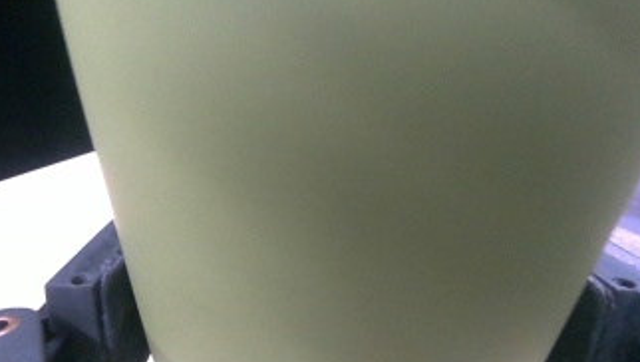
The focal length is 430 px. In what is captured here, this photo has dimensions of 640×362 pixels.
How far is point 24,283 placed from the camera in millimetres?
318

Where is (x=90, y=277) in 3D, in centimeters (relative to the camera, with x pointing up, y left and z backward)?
(-1.5, 3.6, -6.5)

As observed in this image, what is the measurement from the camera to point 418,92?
0.039 m

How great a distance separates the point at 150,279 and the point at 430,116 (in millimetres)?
44

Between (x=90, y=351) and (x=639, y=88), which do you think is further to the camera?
(x=90, y=351)

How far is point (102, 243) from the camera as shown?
7.5 cm

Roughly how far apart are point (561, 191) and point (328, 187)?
24 millimetres

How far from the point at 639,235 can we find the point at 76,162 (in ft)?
5.769

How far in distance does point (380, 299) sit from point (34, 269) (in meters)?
0.375

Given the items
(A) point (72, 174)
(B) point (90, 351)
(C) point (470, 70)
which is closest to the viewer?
(C) point (470, 70)

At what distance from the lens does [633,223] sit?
161.7cm

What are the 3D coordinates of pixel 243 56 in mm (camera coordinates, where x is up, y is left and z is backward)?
(11, 7, -38)

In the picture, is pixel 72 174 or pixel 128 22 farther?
pixel 72 174

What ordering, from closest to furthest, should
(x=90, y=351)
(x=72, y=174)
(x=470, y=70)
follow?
1. (x=470, y=70)
2. (x=90, y=351)
3. (x=72, y=174)

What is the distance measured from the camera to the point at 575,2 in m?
0.036

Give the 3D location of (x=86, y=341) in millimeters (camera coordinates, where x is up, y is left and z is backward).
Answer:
(-25, 37, -65)

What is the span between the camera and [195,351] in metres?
0.062

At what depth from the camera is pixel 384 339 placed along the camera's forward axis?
0.054 meters

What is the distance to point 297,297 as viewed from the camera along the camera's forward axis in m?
0.052

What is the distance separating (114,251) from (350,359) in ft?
0.147

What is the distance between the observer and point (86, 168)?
18.33 inches

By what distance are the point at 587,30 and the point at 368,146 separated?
0.066 feet

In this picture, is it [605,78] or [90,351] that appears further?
[90,351]
